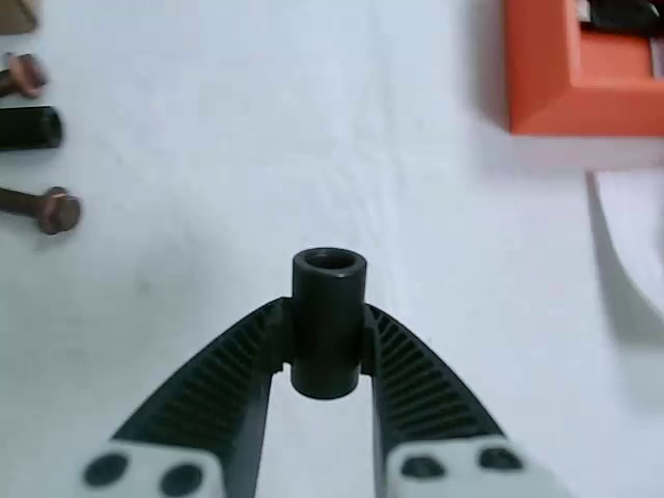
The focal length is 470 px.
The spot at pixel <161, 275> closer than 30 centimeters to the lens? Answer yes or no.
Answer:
yes
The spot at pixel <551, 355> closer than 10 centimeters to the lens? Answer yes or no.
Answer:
no
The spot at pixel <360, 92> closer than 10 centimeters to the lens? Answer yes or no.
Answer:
no
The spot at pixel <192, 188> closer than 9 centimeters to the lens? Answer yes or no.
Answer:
no
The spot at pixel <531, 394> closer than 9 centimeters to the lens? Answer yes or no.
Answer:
no
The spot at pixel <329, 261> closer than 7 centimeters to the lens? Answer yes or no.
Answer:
no
